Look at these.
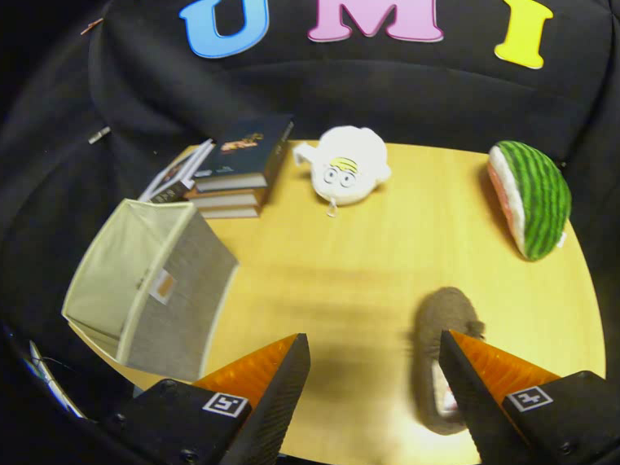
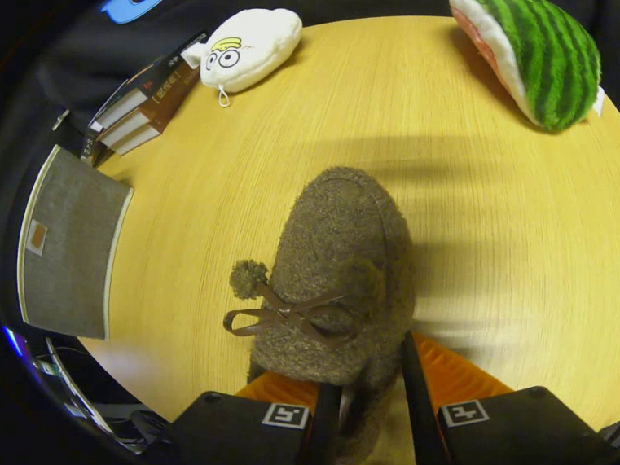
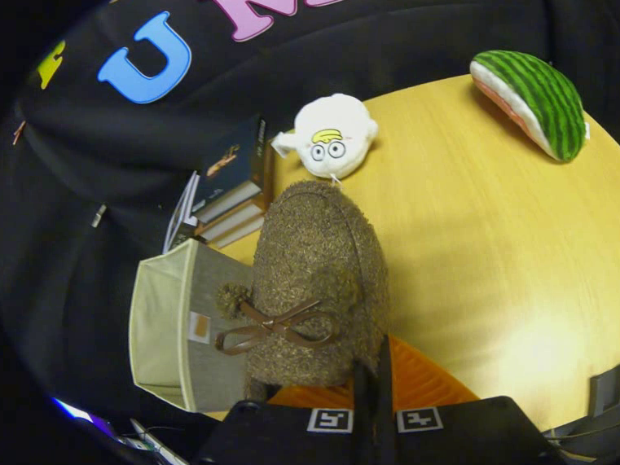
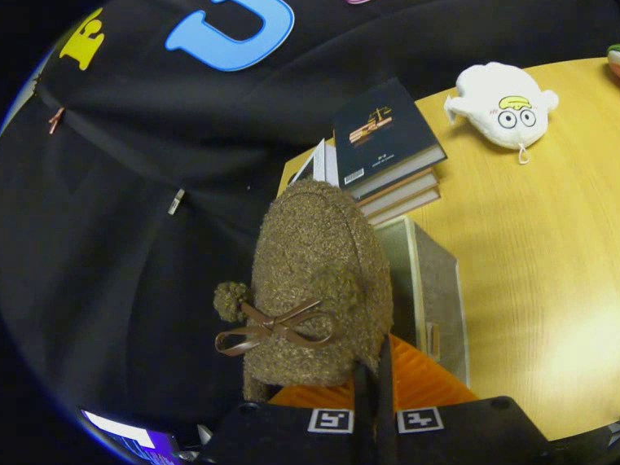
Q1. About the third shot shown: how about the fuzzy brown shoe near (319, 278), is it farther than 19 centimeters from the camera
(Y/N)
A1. N

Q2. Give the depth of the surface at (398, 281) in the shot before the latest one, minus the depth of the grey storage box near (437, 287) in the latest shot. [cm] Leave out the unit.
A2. 9.6

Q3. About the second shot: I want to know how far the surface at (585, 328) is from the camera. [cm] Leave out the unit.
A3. 9.1

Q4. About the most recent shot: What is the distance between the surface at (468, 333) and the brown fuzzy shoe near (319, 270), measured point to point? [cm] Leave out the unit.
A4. 28.9

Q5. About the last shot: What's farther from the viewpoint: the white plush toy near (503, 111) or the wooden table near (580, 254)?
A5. white plush toy

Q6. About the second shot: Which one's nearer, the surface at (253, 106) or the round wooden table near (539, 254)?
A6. round wooden table near (539, 254)

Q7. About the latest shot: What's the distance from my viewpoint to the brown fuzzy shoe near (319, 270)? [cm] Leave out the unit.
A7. 12.3

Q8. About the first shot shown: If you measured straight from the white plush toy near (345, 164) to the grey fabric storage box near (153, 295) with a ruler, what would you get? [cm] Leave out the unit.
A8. 40.6

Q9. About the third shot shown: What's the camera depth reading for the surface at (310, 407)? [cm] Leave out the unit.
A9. 7.7

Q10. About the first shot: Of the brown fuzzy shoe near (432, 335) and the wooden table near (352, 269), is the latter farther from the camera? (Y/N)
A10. Y

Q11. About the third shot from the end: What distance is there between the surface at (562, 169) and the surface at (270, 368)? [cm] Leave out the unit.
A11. 24.9

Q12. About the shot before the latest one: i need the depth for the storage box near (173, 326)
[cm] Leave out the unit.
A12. 42.7

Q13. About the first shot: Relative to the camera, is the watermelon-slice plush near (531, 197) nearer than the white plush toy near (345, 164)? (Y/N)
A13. Y

